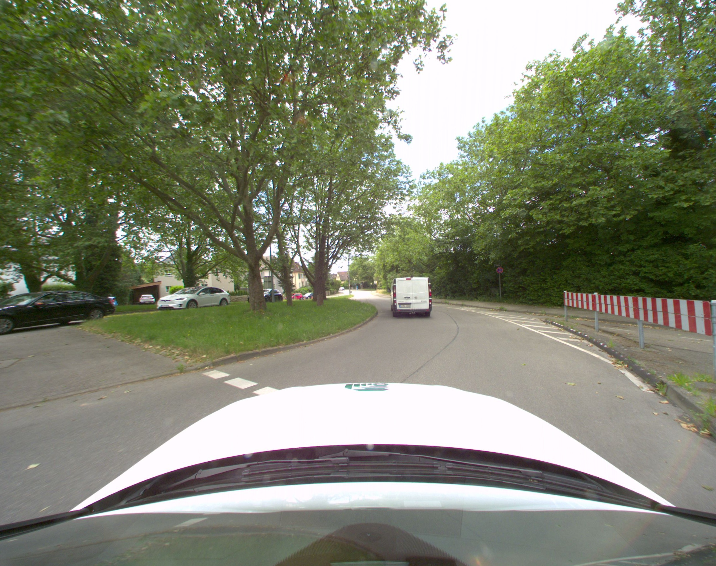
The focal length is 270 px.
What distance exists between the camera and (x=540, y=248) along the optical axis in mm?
16043

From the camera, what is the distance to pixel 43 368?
15.1ft

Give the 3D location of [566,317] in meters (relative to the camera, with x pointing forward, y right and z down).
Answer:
(10.69, 8.12, 1.40)

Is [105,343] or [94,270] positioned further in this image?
[94,270]

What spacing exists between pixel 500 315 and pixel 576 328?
4711 mm

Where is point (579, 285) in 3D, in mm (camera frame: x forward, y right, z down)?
(13993, 11332, 197)

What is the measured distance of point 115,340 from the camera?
685 cm

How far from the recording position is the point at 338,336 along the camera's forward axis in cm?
818

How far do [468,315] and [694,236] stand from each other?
27.9 ft

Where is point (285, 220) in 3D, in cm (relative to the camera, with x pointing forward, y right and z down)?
(1327, -383, -295)

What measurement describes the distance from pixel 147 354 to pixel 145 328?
2487 millimetres

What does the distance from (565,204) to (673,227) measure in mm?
3926

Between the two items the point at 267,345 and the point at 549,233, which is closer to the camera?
the point at 267,345

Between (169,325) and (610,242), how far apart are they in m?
18.1

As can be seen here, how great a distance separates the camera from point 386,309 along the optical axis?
57.8ft

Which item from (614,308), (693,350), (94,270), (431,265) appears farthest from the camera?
(431,265)

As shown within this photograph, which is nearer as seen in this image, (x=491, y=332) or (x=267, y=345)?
(x=267, y=345)

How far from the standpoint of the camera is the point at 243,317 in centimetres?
1087

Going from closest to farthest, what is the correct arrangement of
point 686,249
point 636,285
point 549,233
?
1. point 686,249
2. point 636,285
3. point 549,233

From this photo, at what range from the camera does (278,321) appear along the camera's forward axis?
918cm

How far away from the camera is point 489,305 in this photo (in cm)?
1727

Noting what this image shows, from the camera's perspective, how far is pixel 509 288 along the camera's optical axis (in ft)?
59.1

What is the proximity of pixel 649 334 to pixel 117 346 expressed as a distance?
14376 millimetres
